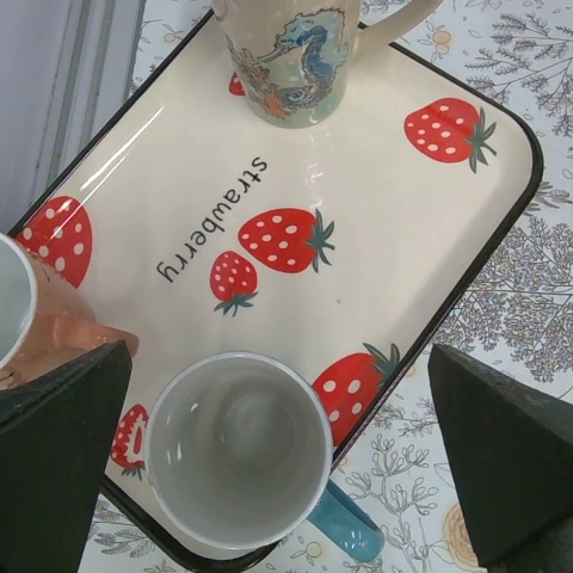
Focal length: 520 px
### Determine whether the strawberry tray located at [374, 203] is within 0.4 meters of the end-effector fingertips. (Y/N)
Y.

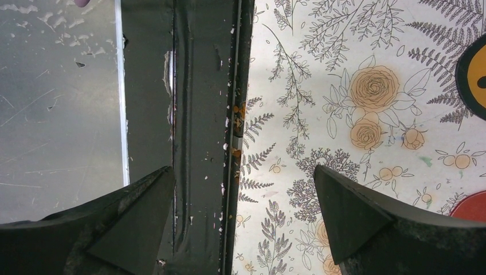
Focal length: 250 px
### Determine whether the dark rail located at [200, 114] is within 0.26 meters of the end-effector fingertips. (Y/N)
Y.

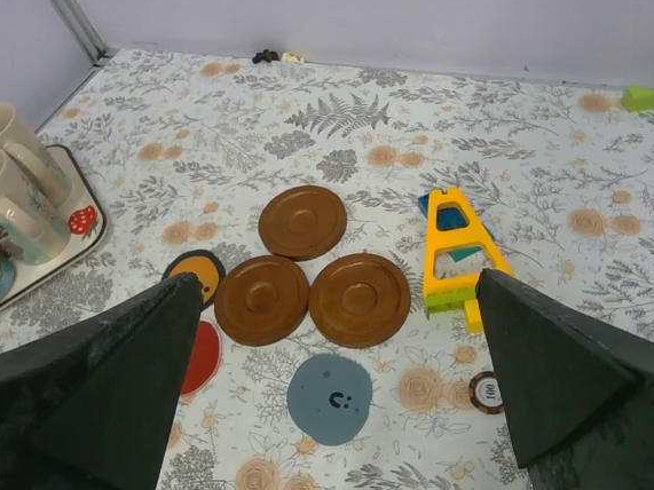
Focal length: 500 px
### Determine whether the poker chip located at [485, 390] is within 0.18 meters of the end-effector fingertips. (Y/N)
N.

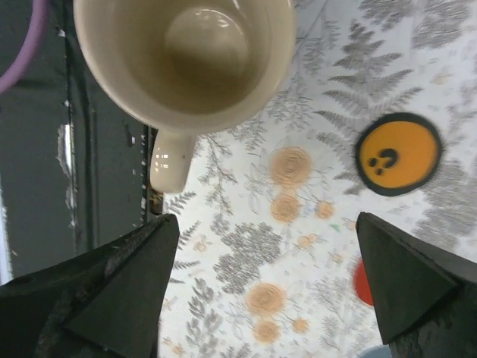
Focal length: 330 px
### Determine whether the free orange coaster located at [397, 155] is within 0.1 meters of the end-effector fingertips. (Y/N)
N.

